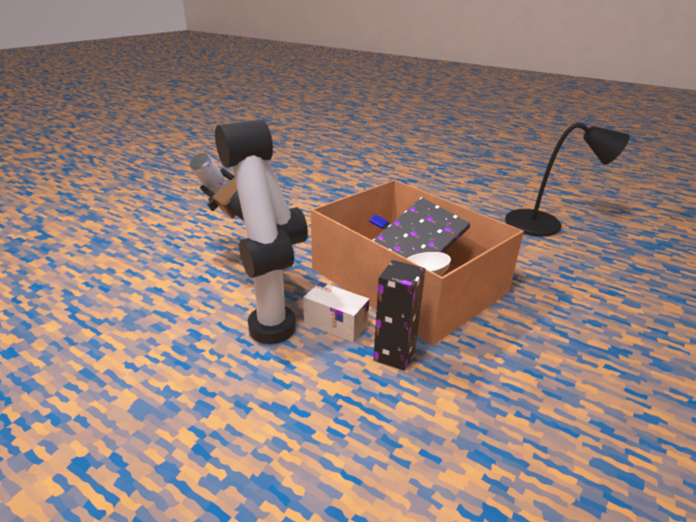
**Depth of the box located at (x=398, y=314) from the viewer? A rough figure will do. Tell me briefly.**
About 880 millimetres.

**Which is nearer to us in this shot, the surface at (x=529, y=243) or the can located at (x=207, y=172)? Tell me briefly.**
Pretty sure it's the can located at (x=207, y=172).

**camera to the surface at (x=640, y=155) distance pls
A rough figure will do. Tell me briefly.**
That's 2088 millimetres.

**From this vantage point, how far off is the book located at (x=423, y=230)? A rough figure will do. Tell me briefly.**
Approximately 1155 millimetres.

**Is the surface at (x=79, y=153) nearer to the camera than the surface at (x=264, y=221), or the other way round? Tell me briefly.**
The surface at (x=264, y=221) sits closer.

**How far is it from the surface at (x=264, y=221) over to the box located at (x=398, y=314)? A rough figure will do. Tell me briefly.**
It's about 303 millimetres.

**the depth at the surface at (x=656, y=369)? A rough figure will do. Tell me briefly.**
The camera is 961 millimetres from the surface at (x=656, y=369).

